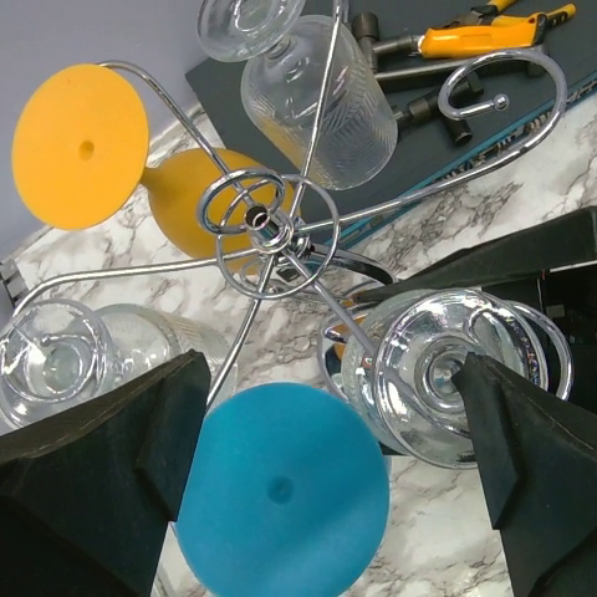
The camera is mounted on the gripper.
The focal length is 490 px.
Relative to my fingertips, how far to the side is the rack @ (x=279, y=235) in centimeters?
left: 2.5

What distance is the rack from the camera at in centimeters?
20.0

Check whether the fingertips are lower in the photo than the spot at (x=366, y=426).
no

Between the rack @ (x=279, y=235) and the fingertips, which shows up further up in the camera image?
the rack @ (x=279, y=235)

